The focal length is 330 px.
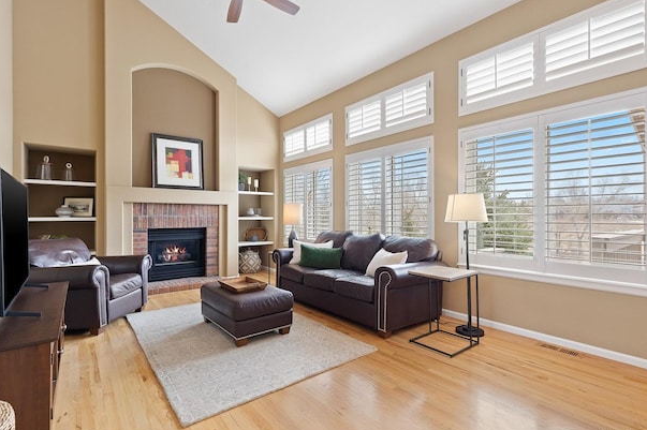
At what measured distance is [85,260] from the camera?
3.94m

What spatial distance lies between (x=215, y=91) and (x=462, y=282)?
5285mm

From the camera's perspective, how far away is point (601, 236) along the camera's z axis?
2.83 m

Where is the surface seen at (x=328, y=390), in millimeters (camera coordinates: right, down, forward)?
(37, 1230, 2296)

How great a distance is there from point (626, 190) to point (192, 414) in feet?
11.9

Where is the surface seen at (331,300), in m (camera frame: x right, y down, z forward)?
(0.09, 1.00, 3.84)

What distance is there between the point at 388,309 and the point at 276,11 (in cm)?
403

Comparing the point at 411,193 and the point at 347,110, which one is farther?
the point at 347,110

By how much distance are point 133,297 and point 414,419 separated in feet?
11.1

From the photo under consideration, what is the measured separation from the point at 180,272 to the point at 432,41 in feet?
17.4

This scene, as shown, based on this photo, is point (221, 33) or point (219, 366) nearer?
point (219, 366)

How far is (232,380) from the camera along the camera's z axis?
241cm

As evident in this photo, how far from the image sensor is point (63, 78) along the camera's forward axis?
4734 millimetres

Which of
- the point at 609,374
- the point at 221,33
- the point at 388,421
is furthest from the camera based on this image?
the point at 221,33

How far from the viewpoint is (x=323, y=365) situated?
8.71 feet

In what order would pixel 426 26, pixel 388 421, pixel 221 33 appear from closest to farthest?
pixel 388 421
pixel 426 26
pixel 221 33

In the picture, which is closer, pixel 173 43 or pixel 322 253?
pixel 322 253

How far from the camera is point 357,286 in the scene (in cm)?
349

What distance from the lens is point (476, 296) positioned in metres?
3.39

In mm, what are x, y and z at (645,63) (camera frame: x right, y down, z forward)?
(2541, -1194, 2630)

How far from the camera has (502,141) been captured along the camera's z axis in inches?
137

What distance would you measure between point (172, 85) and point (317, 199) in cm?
320

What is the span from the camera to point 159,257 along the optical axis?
567cm
